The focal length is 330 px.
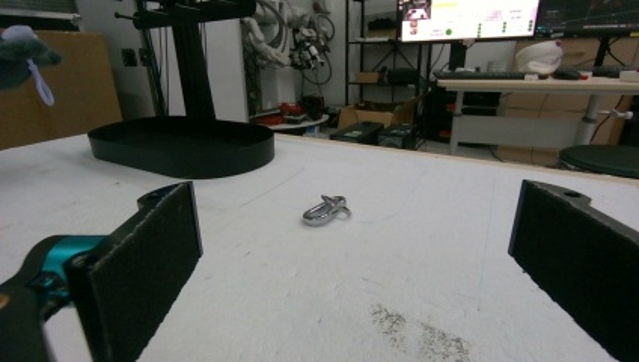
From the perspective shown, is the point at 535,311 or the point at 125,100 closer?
the point at 535,311

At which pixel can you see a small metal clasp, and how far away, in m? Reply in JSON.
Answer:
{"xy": [327, 208], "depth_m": 0.281}

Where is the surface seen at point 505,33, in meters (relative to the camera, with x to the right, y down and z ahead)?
(0.835, -0.656, 1.457)

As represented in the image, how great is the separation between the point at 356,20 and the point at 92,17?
216.9cm

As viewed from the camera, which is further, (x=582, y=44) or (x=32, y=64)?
(x=582, y=44)

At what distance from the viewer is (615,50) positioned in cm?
176.3

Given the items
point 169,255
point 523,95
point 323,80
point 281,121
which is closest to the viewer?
point 169,255

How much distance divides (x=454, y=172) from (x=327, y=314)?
0.253 meters

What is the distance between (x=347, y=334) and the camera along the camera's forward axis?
6.47 inches

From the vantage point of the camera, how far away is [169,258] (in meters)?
0.077

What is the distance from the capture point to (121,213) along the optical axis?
296mm

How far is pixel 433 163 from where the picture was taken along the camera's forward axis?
397 mm

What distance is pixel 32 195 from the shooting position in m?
0.337

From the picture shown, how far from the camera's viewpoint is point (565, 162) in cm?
99.8

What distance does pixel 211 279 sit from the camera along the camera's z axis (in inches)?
8.13

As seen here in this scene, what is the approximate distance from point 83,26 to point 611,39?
9.718 ft

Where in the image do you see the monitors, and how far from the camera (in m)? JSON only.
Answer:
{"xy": [469, 17], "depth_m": 1.483}

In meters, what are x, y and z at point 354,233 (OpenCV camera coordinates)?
(0.028, 0.041, 0.254)

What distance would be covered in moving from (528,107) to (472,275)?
218.6cm
